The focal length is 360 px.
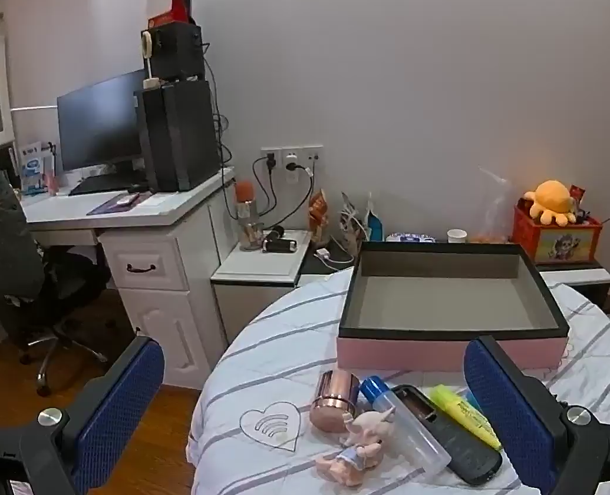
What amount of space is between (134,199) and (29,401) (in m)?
1.054

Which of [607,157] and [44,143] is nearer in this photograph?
[607,157]

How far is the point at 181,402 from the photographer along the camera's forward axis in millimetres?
1234

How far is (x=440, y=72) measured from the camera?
3.714ft

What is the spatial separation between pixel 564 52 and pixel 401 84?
27.57 inches

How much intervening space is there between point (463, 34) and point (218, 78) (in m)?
0.947

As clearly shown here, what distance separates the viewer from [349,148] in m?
1.317

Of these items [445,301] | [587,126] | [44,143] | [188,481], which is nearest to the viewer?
[445,301]

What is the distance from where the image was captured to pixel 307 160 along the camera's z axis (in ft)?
4.469

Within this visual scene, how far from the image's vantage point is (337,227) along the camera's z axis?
1414 mm

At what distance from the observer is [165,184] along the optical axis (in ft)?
3.757

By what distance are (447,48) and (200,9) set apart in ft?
3.166

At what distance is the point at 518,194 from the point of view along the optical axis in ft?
4.075

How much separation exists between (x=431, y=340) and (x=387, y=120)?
105.0cm

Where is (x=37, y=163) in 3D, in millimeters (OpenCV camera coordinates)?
(-1476, -442, 1563)

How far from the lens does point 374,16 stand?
43.03 inches

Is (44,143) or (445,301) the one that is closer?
(445,301)

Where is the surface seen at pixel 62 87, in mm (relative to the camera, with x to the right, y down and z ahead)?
(-1232, -791, 1406)

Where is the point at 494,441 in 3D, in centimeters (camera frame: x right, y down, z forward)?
(17.9, 18.7, 27.5)

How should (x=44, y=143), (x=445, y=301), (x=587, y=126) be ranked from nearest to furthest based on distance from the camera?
(x=445, y=301), (x=587, y=126), (x=44, y=143)

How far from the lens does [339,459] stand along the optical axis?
273mm

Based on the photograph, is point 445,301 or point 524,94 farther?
point 524,94

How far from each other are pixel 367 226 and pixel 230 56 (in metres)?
0.834
